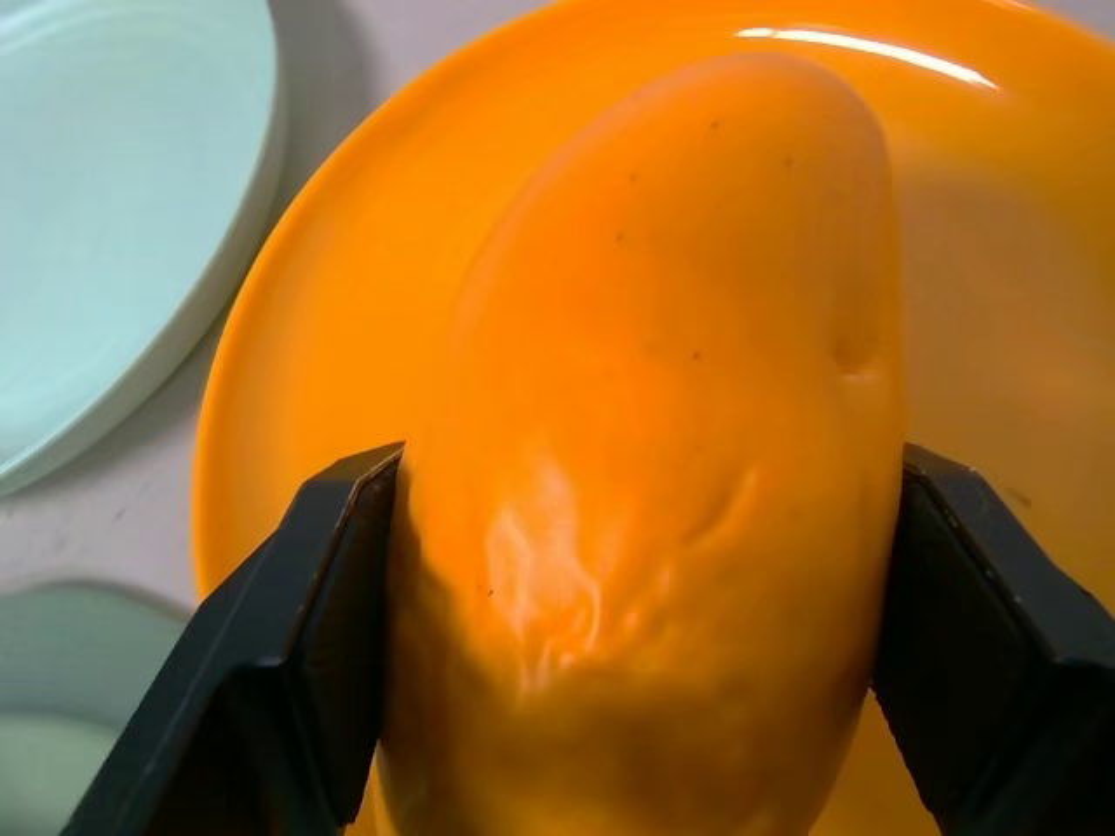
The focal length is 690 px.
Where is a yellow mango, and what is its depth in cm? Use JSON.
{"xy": [648, 497], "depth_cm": 6.1}
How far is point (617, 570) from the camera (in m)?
0.060
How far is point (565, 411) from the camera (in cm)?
6.4
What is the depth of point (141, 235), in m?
0.186
